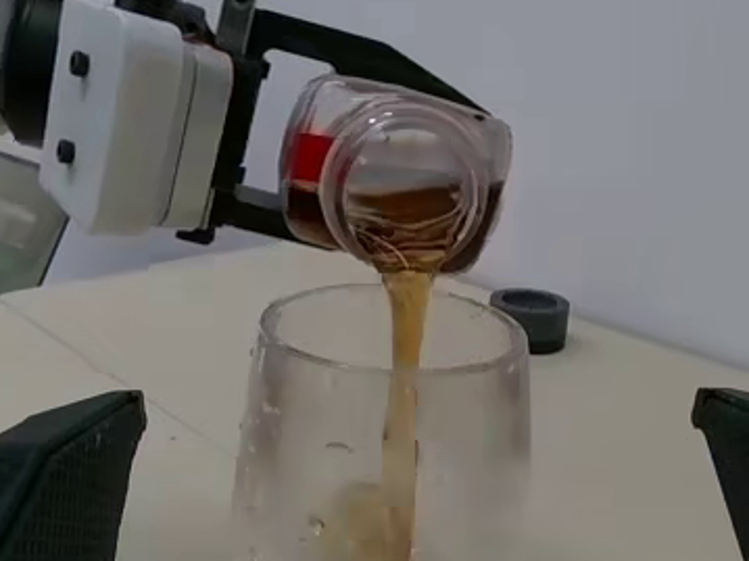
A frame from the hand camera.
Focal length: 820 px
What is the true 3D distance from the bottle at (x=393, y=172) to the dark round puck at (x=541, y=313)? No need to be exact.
423 mm

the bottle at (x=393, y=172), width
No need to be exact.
53 mm

